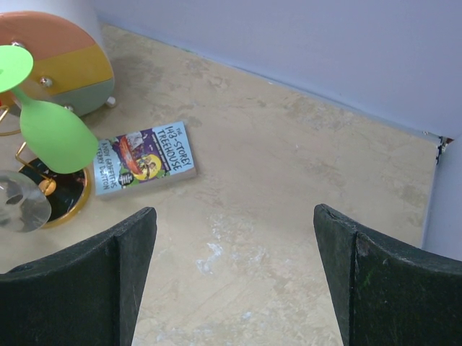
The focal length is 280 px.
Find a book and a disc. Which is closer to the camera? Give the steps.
Book: at (154, 155), depth ≈ 58.7 cm
Disc: at (16, 60), depth ≈ 31.1 cm
Compare the depths: 31.1 < 58.7
Closer: disc
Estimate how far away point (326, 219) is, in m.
0.128
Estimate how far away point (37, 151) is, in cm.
38.8
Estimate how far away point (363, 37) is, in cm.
54.3
